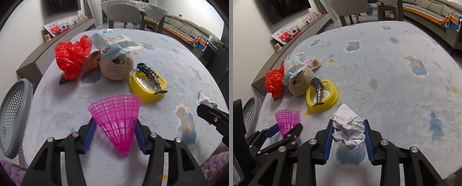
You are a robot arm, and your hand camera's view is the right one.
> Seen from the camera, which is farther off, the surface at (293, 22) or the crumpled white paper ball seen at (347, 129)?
The surface at (293, 22)
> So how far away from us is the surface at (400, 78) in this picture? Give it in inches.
7.8 inches
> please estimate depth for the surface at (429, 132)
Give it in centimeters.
11.8 centimeters
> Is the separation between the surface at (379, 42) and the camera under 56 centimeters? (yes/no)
Yes
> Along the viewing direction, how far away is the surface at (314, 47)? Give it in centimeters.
40.7 centimeters
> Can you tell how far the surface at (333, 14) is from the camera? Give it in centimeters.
251.7 centimeters
